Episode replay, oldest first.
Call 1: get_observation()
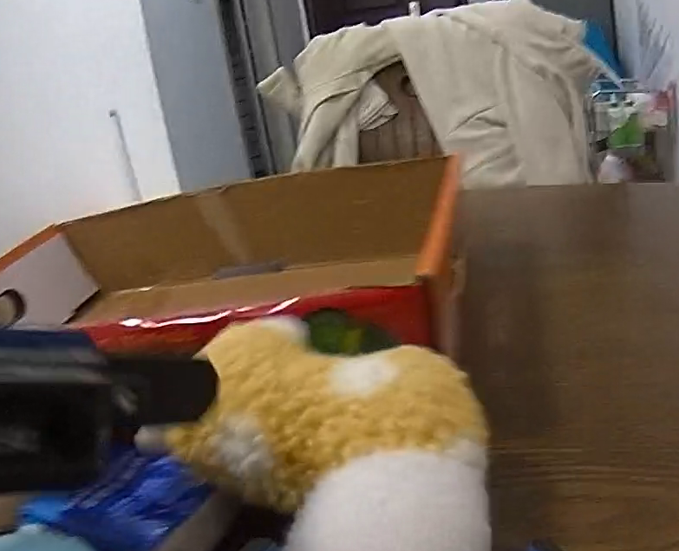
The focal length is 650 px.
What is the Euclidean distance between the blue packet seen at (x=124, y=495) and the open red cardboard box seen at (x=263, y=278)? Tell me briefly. Roughly 26.4 centimeters.
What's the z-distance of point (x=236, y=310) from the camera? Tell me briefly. I'd say 23.7 centimeters.
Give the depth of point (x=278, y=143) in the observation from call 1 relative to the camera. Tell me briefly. Close to 424.9 centimeters.
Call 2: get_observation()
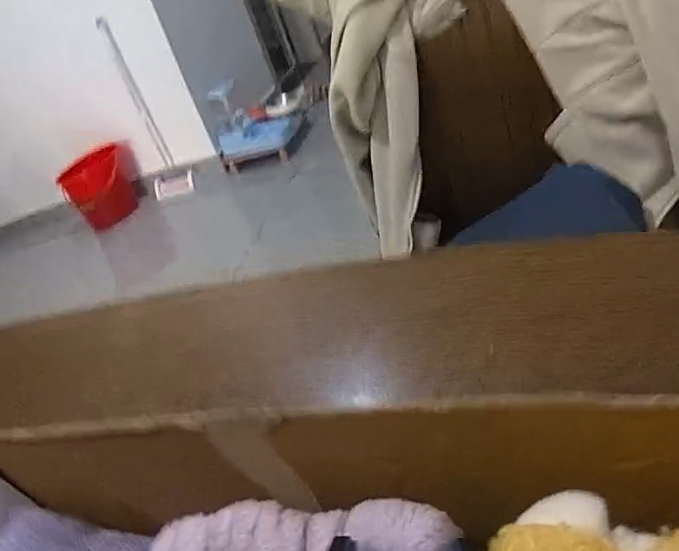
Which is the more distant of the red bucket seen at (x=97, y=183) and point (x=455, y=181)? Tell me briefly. the red bucket seen at (x=97, y=183)
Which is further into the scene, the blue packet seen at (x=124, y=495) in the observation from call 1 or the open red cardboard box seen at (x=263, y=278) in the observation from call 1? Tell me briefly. The farther one is the open red cardboard box.
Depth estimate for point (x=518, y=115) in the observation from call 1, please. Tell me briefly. 100.5 centimeters from the camera.
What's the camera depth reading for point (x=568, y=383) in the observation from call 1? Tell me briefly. Its depth is about 26.8 centimeters.
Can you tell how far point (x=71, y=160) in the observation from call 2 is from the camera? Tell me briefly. Around 284.5 centimeters.
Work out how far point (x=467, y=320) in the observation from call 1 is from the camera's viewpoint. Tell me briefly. Somewhere near 34.5 centimeters.
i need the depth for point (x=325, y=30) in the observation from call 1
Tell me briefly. Approximately 465.1 centimeters.
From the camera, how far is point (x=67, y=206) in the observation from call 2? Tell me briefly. Somewhere near 298.7 centimeters.
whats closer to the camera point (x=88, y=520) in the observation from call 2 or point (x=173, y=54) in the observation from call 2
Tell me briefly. Point (x=88, y=520) in the observation from call 2 is closer.
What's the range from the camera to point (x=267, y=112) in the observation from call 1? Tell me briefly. About 411.7 centimeters from the camera.
